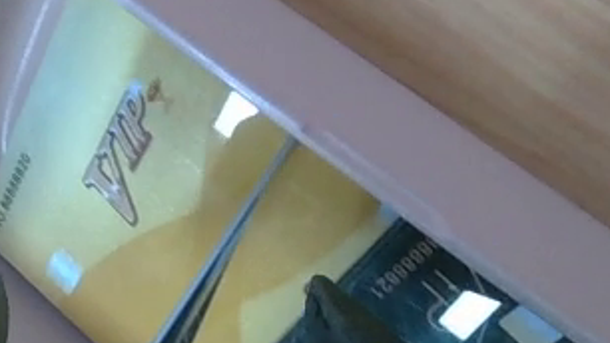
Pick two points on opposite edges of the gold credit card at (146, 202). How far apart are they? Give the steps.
Physical span ≈ 5.5 cm
Endpoints: (16, 117), (218, 250)
Span in pixels = √((218 - 16)² + (250 - 117)²) = 242 px
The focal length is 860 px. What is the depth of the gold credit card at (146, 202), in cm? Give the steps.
Depth = focal length · physical span / span in pixels = 860 · 5.5 / 242 = 19.5 cm
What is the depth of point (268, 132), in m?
0.16
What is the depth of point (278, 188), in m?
0.17
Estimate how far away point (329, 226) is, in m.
0.17
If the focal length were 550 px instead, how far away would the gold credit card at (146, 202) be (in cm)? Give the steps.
Depth = focal length · physical span / span in pixels = 550 · 5.5 / 242 = 12.5 cm
